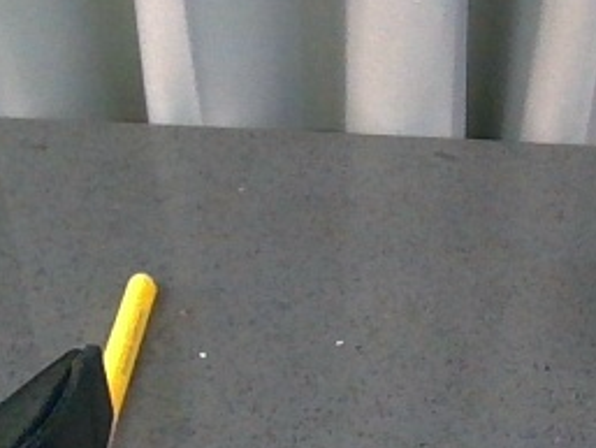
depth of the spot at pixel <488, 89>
About 67.8 centimeters.
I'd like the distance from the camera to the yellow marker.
About 47.0 centimeters.
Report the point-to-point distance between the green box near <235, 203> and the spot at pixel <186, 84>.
Not in frame.
